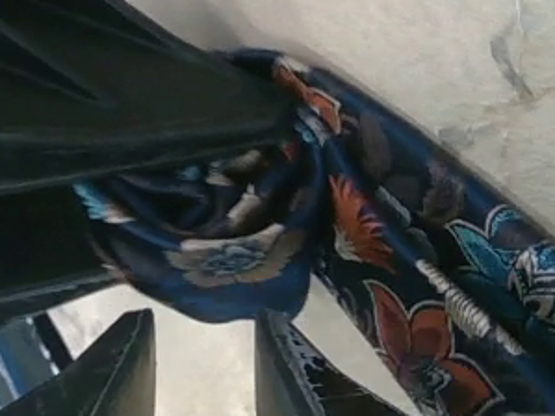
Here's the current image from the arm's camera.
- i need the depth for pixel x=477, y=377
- Somewhere near 145mm.
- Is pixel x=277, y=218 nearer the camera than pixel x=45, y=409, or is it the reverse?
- Pixel x=45, y=409, it seems.
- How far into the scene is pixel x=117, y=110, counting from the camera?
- Close to 154mm.
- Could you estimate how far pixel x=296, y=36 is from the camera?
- The depth is 171mm.
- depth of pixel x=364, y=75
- Looks like 158mm.
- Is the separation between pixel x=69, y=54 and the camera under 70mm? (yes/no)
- no
